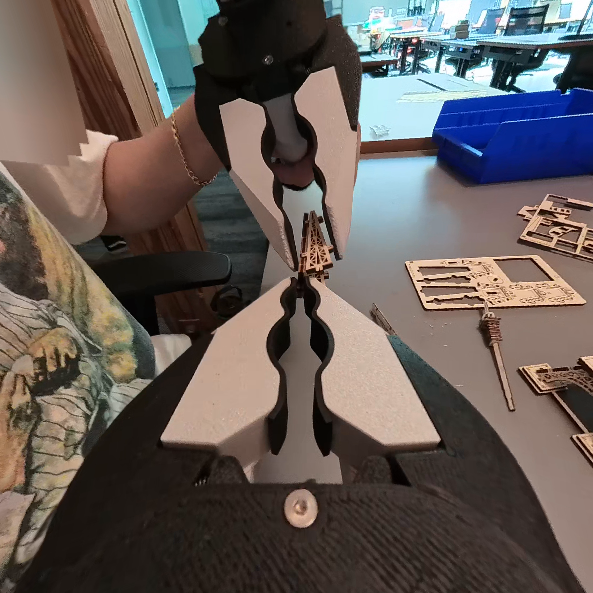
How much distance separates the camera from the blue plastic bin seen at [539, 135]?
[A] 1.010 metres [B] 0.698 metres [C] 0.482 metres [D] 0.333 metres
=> [C] 0.482 metres
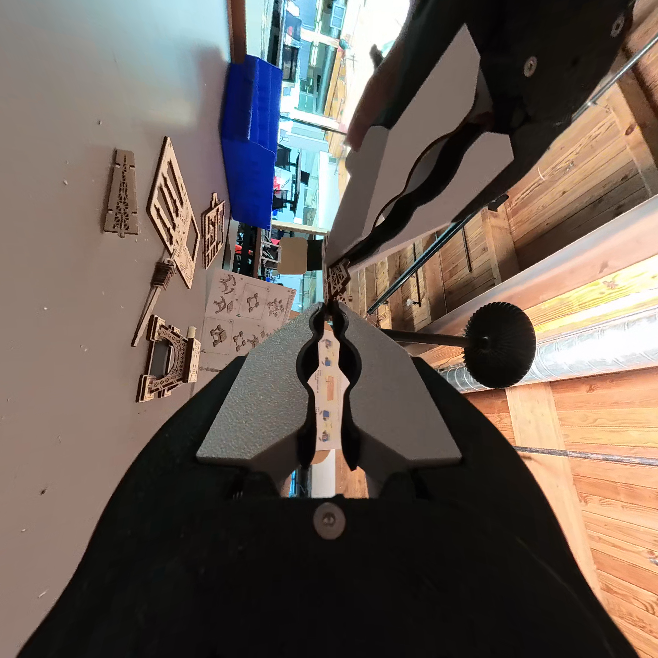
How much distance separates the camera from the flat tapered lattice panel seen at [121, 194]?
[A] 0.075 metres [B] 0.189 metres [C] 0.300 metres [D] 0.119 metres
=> [B] 0.189 metres
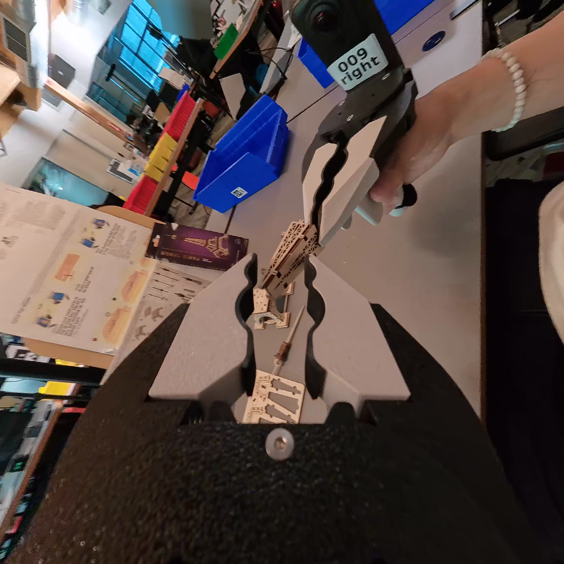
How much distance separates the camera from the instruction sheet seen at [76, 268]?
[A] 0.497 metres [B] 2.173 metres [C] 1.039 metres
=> [A] 0.497 metres
